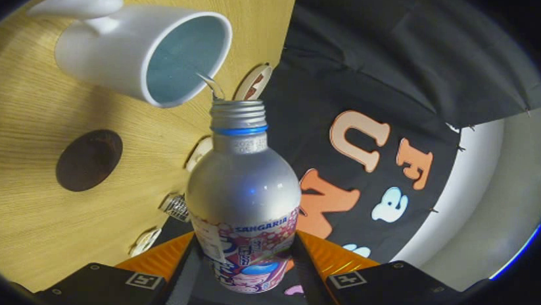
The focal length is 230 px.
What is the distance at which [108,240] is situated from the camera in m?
0.379

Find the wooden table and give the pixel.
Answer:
[12, 129]

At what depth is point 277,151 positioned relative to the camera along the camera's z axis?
88.2 cm

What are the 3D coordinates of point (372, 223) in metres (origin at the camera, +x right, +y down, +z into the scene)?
(0.460, 0.398, 0.844)

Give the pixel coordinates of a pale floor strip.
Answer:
(498, 188)

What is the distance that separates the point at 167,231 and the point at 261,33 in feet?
3.081

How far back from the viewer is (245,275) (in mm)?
100

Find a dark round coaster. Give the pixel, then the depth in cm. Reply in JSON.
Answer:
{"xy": [89, 160], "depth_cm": 22.6}

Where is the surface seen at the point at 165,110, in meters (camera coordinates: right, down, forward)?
(-0.187, -0.100, 0.365)

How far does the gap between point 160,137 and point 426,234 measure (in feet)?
4.940

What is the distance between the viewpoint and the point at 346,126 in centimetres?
94.2

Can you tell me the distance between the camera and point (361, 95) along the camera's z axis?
100.7 centimetres

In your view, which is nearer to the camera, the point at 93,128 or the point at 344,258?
the point at 344,258

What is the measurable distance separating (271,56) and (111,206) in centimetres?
81.1

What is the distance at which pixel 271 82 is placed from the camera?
986 millimetres

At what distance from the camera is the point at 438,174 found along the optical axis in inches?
37.71

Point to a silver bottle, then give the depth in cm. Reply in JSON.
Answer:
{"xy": [243, 188], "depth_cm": 8.0}

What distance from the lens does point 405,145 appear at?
957 mm

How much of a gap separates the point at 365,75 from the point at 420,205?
0.917m

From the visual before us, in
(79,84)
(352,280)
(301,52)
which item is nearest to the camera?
(352,280)

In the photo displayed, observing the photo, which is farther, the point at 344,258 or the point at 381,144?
the point at 381,144

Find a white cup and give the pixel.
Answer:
(143,54)
